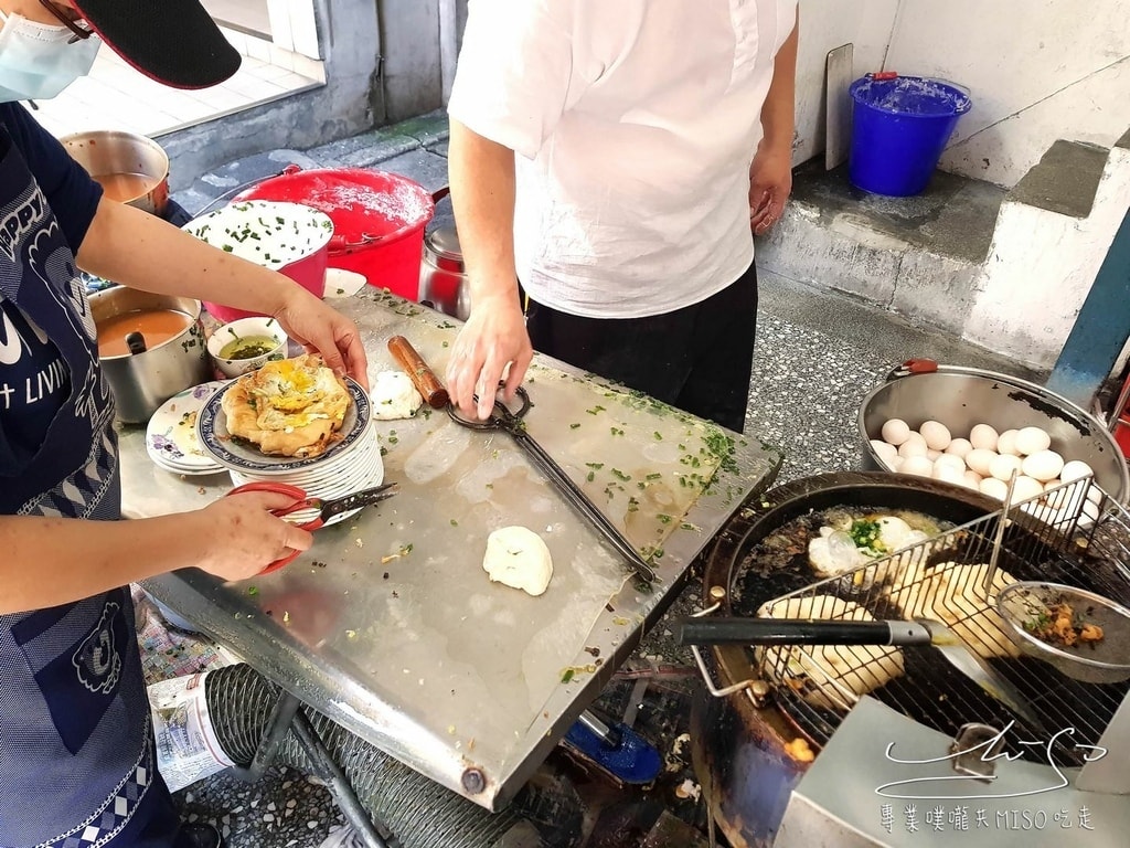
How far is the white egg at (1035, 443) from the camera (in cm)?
274.8
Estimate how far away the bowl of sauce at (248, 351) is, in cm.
176.6
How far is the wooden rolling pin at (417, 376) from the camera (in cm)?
170.9
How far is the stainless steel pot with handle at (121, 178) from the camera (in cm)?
250.4
